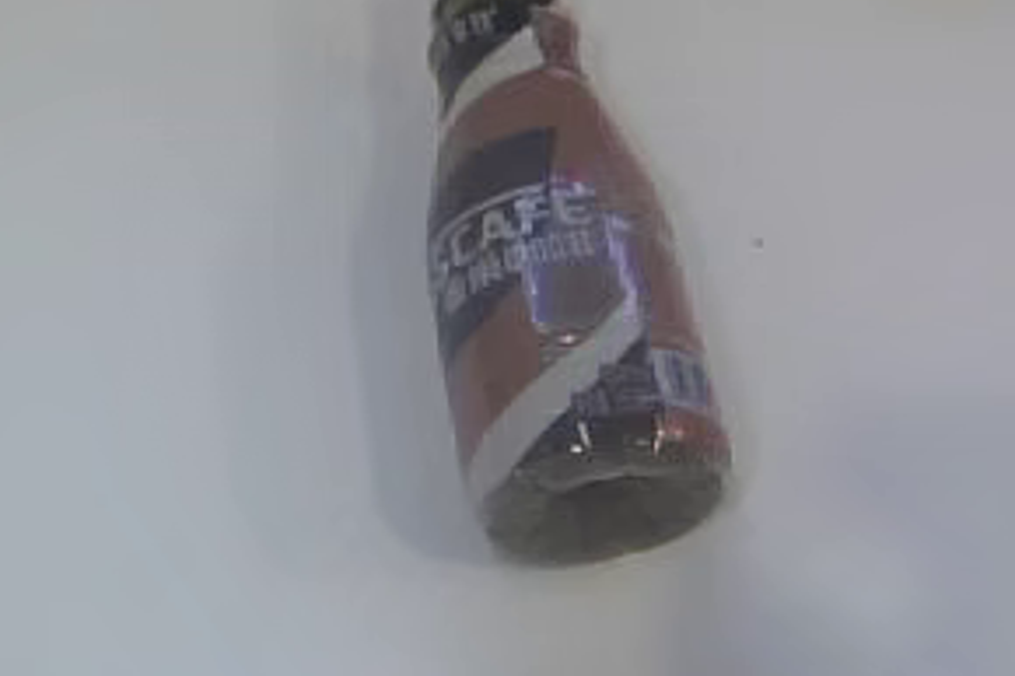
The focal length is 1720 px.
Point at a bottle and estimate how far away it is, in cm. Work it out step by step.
Position in the image: (589, 443)
Edges: (429, 272), (663, 211)
Apparent size = √((663 − 429)² + (272 − 211)²) = 242 px
Actual size ≈ 5.4 cm
Depth = focal length × actual size / apparent size = 1720 × 5.4 / 242 = 38.4 cm
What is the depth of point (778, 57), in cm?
46.5
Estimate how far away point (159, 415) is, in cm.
42.0
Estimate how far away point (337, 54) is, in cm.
47.0
